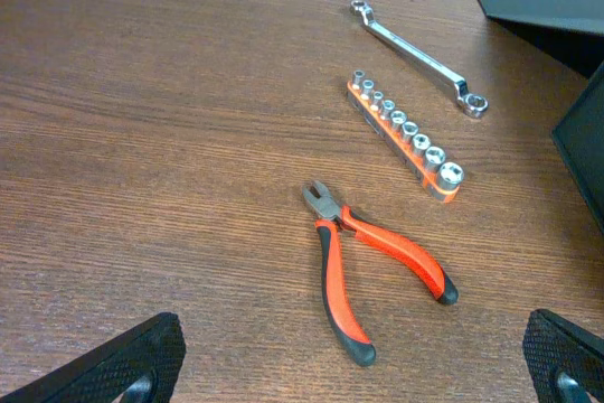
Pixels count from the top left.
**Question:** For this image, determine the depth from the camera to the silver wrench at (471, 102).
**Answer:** About 28.9 cm.

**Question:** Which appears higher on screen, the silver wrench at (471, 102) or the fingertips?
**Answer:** The silver wrench at (471, 102).

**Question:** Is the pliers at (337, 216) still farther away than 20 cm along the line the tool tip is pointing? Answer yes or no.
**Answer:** No.

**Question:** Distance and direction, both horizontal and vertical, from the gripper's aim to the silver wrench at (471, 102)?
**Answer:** Right 9.2 cm, then up 1.6 cm.

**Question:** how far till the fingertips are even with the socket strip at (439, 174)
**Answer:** About 14.5 cm.

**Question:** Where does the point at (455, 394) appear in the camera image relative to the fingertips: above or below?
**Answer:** Below.

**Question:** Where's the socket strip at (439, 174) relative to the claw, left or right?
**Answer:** Right.

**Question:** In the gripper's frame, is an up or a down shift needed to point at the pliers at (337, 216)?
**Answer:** Down.

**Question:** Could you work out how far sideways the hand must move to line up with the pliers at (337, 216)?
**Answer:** Left 1.1 cm.

